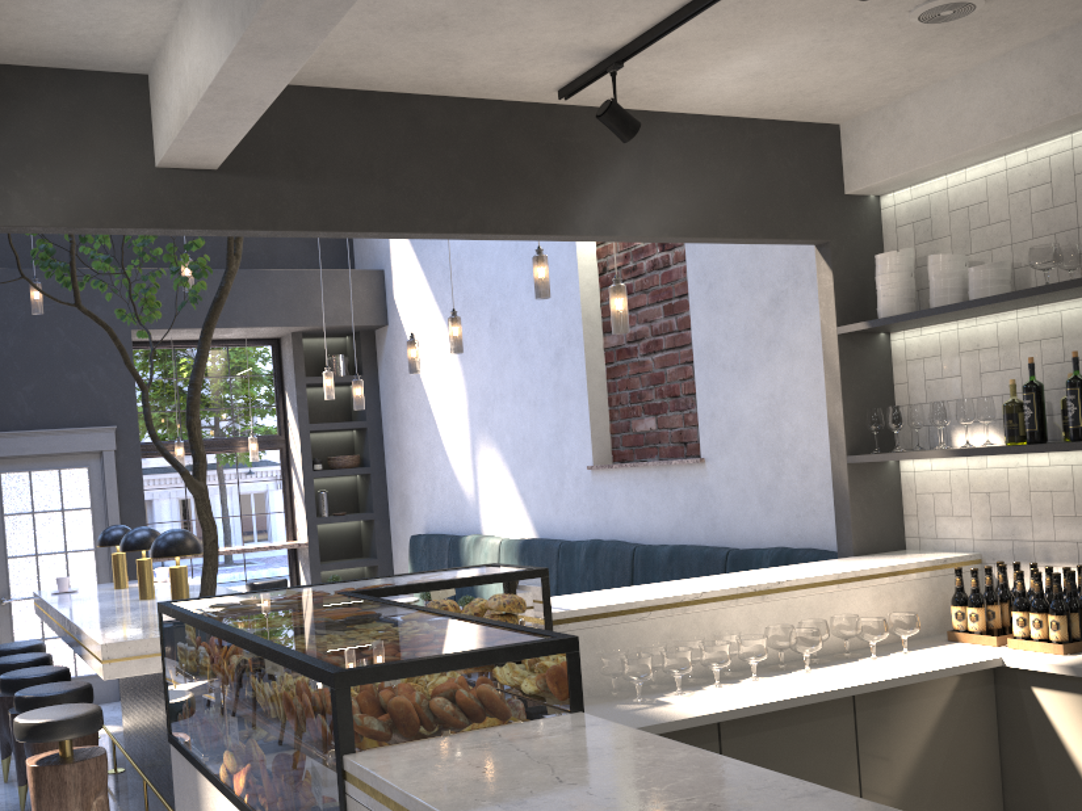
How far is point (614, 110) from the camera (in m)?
3.895
